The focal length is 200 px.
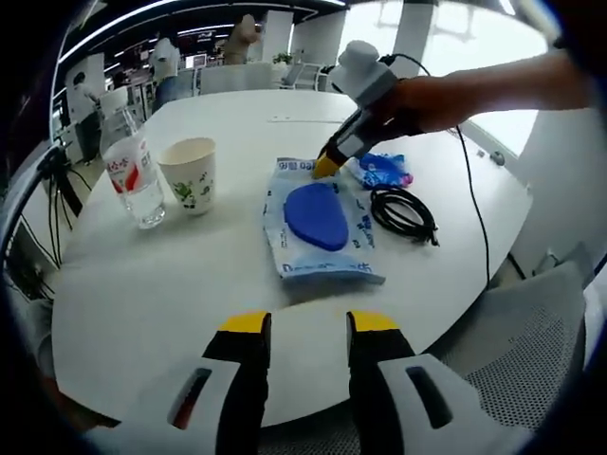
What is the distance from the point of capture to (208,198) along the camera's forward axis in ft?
0.726

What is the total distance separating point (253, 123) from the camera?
468 millimetres

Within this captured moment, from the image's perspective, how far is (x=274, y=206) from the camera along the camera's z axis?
244 millimetres

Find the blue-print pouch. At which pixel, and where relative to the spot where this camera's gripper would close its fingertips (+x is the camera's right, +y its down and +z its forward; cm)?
(322, 264), offset (1.5, -1.4, 5.9)

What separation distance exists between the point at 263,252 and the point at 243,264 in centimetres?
2.6

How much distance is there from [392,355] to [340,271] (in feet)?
0.360

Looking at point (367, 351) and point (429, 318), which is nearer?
point (367, 351)

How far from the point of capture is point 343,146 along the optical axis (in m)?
0.242

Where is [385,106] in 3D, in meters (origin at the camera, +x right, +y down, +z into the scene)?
(0.091, -0.143, 0.197)

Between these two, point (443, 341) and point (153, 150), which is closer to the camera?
point (443, 341)

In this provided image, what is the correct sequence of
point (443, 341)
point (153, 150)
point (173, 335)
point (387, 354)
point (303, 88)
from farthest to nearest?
point (303, 88)
point (153, 150)
point (443, 341)
point (173, 335)
point (387, 354)

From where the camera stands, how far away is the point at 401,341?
7.6 centimetres

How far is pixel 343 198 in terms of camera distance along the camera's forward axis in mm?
280

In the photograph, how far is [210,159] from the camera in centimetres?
19.0

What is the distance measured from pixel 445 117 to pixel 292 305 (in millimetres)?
268

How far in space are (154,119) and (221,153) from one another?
20.40 inches

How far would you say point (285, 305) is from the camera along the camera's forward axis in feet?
0.562

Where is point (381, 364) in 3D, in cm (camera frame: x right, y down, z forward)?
(2.8, 5.4, 6.0)
